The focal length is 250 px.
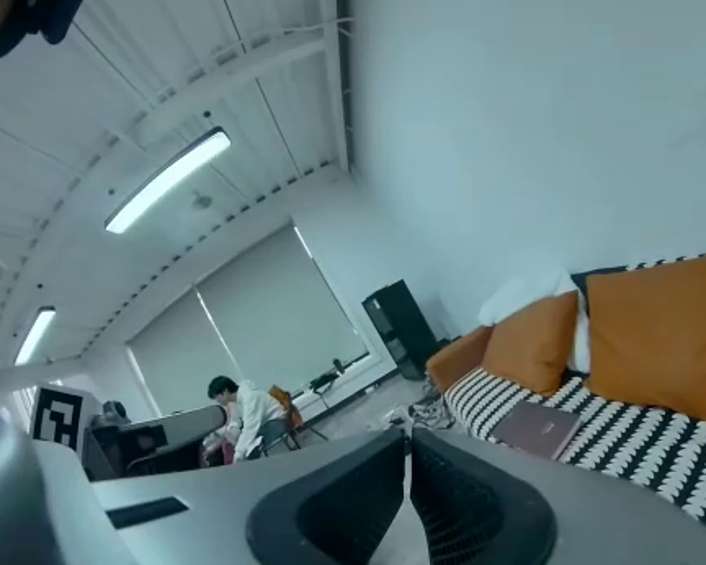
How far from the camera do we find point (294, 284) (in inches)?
129.77

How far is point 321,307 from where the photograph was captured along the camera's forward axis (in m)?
3.232

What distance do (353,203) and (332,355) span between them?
1982 millimetres

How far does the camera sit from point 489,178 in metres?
1.004

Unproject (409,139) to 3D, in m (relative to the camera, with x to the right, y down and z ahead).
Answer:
(0.341, -0.967, 1.521)

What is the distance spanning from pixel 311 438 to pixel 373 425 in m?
0.867

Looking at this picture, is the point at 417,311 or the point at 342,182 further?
the point at 342,182

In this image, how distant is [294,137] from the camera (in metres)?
2.475

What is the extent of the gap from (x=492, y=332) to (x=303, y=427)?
2.694 m

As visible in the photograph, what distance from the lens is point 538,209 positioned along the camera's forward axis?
80.0 cm

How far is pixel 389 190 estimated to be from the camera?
7.884 ft

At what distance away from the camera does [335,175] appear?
3.247 m

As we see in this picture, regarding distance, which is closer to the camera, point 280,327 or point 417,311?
point 417,311

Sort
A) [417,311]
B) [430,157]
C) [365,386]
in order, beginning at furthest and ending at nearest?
[365,386]
[417,311]
[430,157]

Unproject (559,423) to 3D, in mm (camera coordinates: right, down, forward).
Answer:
(539, 377, 446)

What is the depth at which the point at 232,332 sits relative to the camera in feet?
10.795

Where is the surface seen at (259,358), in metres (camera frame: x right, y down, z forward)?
(-1.286, 0.990, 3.220)

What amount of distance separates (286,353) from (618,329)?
3305mm

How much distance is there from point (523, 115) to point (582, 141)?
243 mm

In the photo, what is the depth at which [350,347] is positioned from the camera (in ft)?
10.304

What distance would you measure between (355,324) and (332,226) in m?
1.268

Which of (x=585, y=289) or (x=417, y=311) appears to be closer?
(x=585, y=289)

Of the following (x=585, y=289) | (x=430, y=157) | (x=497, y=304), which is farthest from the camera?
(x=430, y=157)
